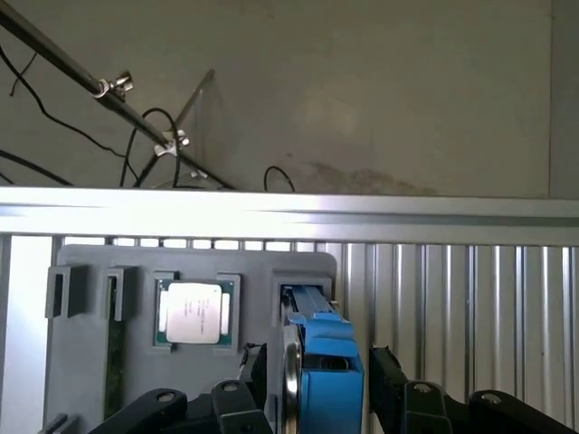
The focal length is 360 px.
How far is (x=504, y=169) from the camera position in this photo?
3.762ft

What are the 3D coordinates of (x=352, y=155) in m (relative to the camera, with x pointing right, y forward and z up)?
(0.201, 1.128, 0.207)

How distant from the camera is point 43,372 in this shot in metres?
0.262

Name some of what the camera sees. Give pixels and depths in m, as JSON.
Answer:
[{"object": "square processor chip", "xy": [192, 312], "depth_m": 0.250}, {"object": "disk", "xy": [330, 339], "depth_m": 0.109}]

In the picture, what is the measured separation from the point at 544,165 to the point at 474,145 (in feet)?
0.784

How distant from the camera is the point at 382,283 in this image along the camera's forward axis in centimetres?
27.8

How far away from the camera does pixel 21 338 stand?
0.263 meters

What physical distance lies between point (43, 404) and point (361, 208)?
28.0 centimetres

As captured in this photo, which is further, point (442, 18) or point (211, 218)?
point (442, 18)

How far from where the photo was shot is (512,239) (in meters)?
0.284

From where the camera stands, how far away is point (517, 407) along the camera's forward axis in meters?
0.089

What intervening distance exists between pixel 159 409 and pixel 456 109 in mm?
1285

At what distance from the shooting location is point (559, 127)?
1.130m

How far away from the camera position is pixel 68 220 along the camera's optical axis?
26.9cm

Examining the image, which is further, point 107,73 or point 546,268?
point 107,73

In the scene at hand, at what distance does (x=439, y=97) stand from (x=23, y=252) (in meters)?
1.207

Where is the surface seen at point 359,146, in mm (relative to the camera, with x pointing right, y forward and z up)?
(225, 1131, 236)
